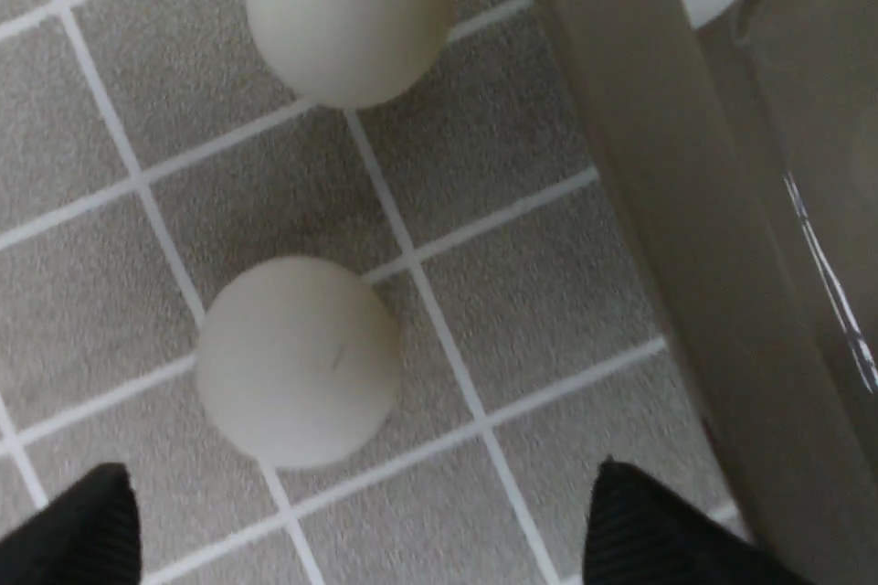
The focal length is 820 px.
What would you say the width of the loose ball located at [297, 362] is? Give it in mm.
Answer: 39 millimetres
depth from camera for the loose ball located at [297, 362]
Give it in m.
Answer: 0.148 metres
